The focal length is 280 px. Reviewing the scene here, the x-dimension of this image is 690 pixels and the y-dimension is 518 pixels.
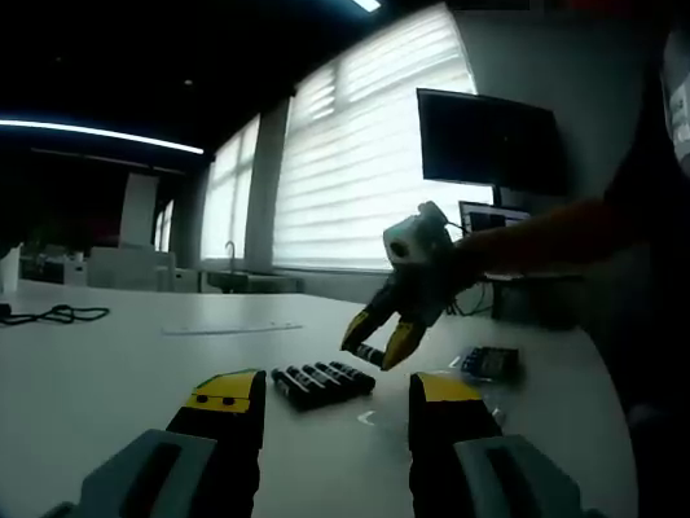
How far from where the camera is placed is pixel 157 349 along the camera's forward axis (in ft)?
1.185

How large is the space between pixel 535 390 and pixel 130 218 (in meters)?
5.648

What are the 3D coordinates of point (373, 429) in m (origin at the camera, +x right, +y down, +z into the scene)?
(0.026, 0.146, 0.203)

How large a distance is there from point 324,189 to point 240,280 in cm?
94.4

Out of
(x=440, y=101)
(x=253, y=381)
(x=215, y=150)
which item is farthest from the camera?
(x=215, y=150)

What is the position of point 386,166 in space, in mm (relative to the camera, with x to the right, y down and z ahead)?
(263, -579, 1644)

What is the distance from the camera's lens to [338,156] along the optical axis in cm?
194.2

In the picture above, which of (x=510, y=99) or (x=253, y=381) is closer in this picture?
(x=253, y=381)

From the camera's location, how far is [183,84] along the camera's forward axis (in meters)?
2.700

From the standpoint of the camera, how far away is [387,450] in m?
0.169

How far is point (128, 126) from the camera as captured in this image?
10.716 ft

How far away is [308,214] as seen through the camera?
212.7cm

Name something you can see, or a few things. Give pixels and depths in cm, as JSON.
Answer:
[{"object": "monitor", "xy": [486, 139], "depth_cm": 91.7}, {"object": "small dark pack", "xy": [488, 361], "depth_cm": 31.9}]

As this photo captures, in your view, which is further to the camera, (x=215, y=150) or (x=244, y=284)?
(x=215, y=150)

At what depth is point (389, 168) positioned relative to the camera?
5.352 ft

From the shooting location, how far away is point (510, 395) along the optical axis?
0.246 m

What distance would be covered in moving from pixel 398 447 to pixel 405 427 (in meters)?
0.033

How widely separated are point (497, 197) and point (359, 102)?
1.350 metres
